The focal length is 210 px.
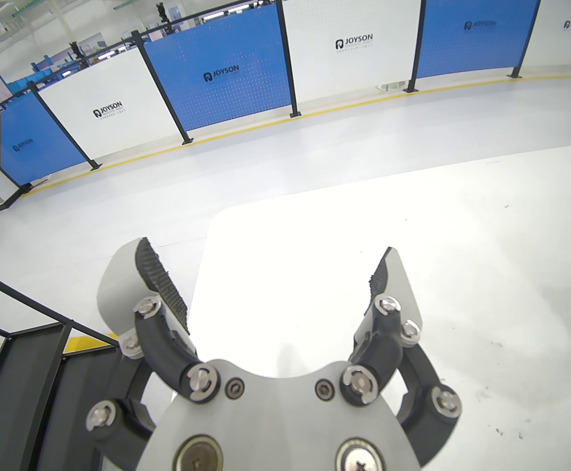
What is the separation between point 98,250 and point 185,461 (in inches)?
90.72

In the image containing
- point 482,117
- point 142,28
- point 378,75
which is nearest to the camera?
point 482,117

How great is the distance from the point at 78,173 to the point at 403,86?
504.3cm

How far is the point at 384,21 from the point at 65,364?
401.9 centimetres

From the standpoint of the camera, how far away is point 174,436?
51 millimetres

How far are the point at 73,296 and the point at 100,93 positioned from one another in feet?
8.157

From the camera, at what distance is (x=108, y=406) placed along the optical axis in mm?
63

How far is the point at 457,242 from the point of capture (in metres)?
0.323

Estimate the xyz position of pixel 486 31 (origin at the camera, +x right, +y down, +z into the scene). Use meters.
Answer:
(2.697, -2.703, 2.316)

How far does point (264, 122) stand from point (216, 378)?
133.53 inches

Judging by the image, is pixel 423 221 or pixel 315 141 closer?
pixel 423 221

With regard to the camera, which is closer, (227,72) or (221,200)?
(221,200)

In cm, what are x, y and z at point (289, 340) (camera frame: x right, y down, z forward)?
(1.5, 12.8, 27.6)

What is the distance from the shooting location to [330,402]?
0.057m

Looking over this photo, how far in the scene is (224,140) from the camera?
111.49 inches

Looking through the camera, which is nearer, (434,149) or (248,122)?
(434,149)

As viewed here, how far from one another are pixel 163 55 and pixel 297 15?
1.547 metres

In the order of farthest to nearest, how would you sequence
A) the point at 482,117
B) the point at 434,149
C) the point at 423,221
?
the point at 482,117 > the point at 434,149 > the point at 423,221

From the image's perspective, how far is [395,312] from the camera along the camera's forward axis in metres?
0.083

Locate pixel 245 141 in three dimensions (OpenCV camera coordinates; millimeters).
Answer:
(-412, -1258, 2671)

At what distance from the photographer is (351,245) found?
1.168 ft

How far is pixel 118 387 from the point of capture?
0.070 metres

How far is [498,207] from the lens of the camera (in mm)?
351
